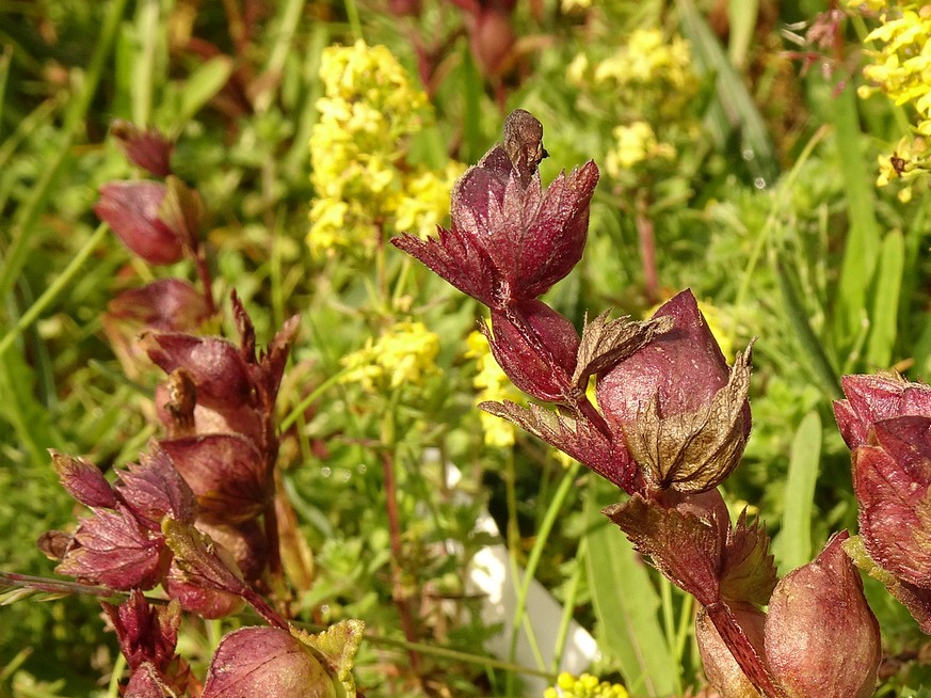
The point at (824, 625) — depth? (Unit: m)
It's 0.136 m away.
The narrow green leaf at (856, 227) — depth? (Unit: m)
It's 0.220 m away.
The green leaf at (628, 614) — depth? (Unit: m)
It's 0.204 m away.
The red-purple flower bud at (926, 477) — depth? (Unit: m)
It's 0.132 m away.
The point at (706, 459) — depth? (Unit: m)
It's 0.133 m away.
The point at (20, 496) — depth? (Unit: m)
It's 0.222 m away.
